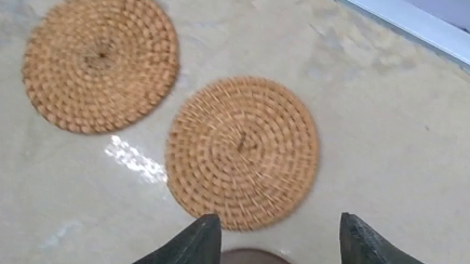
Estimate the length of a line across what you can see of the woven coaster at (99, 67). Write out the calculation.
Physical span ≈ 10.6 cm
Edges: (25, 60), (177, 60)
Span in the image = 177 − 25 = 152 px
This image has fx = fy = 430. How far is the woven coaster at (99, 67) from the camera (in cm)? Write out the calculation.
Distance from the camera = focal length × physical span / span in the image = 430 × 10.6 / 152 = 30.0 cm
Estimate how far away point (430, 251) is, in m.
0.256
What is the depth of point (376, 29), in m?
0.288
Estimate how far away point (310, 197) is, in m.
0.265
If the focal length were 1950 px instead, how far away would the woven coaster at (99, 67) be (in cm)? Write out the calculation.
Distance from the camera = focal length × physical span / span in the image = 1950 × 10.6 / 152 = 136.0 cm
